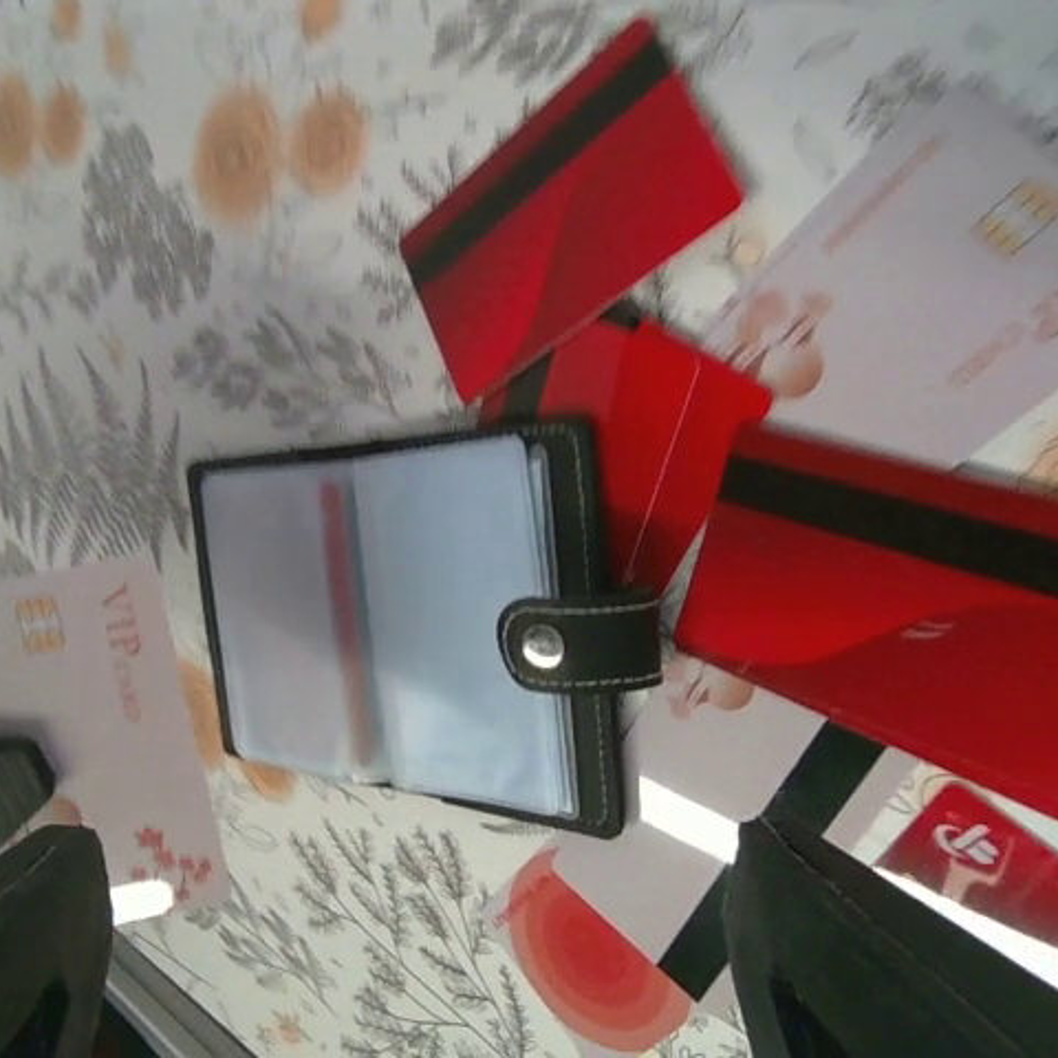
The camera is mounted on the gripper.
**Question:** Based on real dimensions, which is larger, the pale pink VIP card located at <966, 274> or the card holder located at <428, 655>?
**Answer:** The card holder

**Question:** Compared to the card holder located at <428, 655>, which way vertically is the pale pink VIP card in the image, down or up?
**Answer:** Up

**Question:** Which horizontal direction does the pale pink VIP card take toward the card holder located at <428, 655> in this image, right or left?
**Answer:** Left

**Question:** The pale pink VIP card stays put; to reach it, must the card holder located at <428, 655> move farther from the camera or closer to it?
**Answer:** Closer

